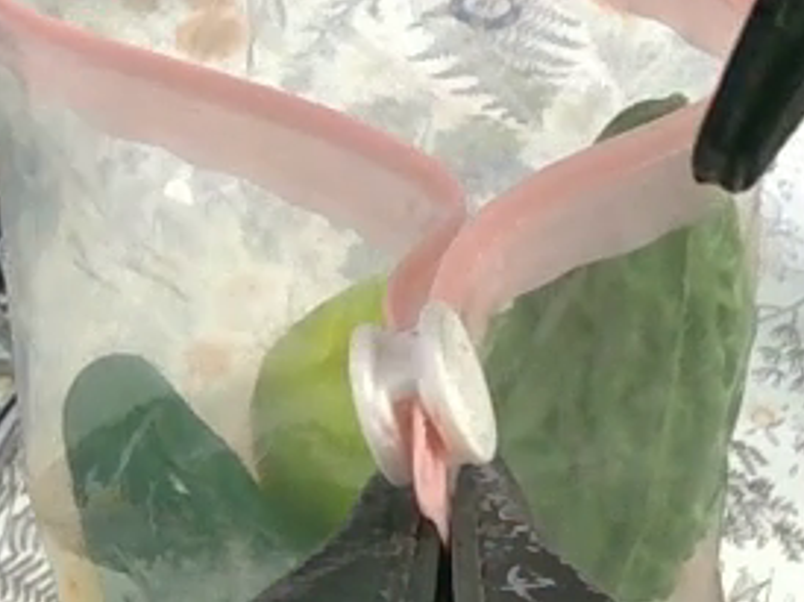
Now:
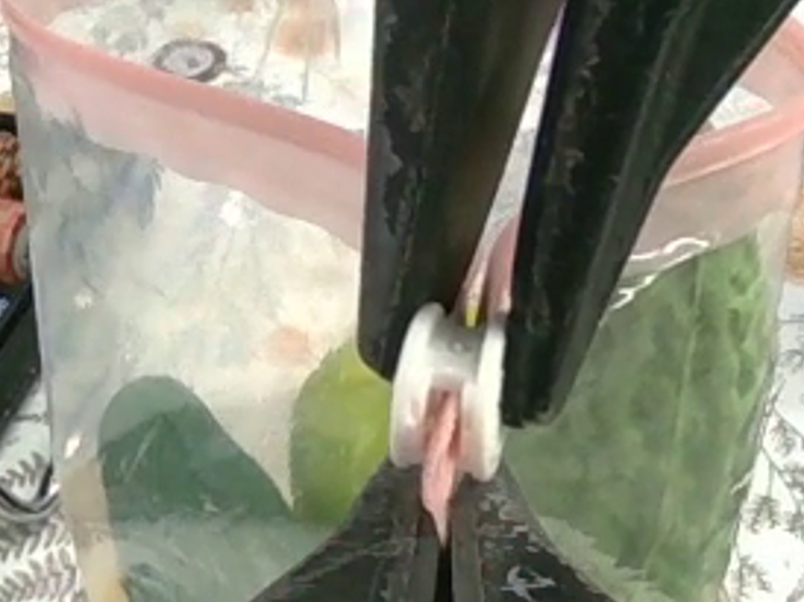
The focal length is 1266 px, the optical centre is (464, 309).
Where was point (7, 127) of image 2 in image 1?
out of view
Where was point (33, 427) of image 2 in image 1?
out of view
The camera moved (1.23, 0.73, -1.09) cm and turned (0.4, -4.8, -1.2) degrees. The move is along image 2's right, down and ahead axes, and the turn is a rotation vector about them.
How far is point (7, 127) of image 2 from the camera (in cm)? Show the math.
Same point in image 1: out of view, so can't triangulate
Depth ≈ 60.1 cm
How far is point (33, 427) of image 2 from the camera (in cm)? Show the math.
Same point in image 1: out of view, so can't triangulate
Depth ≈ 52.2 cm
